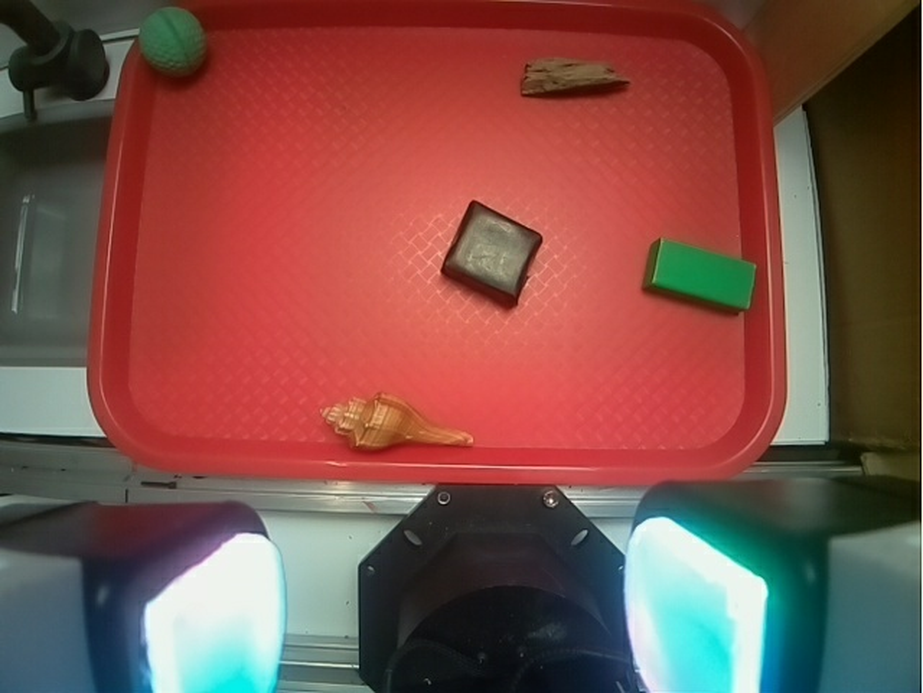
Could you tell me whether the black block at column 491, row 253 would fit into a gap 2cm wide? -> Nope.
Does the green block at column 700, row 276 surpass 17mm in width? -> Yep.
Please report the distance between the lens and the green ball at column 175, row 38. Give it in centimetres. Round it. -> 28cm.
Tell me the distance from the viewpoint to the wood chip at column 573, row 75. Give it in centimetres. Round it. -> 29cm.
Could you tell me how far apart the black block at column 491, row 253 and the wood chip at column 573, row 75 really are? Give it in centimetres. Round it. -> 13cm.
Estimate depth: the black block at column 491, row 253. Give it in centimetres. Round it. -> 27cm.
